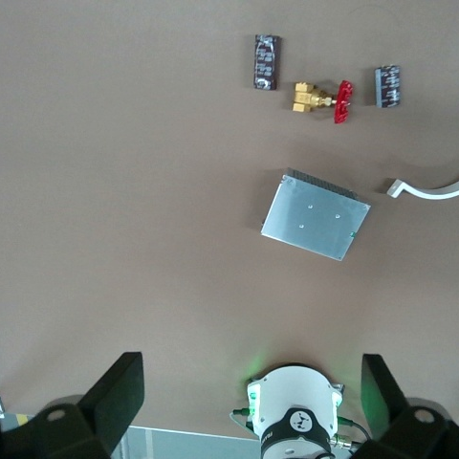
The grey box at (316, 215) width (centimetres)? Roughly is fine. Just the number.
13
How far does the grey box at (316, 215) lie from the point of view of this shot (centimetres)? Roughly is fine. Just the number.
53
